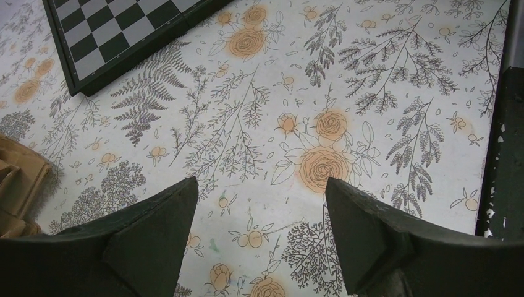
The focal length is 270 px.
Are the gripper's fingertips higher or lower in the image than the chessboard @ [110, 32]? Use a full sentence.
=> In the image, the gripper's fingertips appear lower than the chessboard @ [110, 32].
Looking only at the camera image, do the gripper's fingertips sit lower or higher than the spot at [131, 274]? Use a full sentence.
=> The gripper's fingertips are higher in the camera image.
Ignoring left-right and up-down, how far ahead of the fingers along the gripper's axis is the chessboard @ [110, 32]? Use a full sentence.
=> Measured along the approach axis, the fingertips are short of the chessboard @ [110, 32] by 0.246 m.
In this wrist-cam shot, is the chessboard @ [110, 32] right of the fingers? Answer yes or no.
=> no
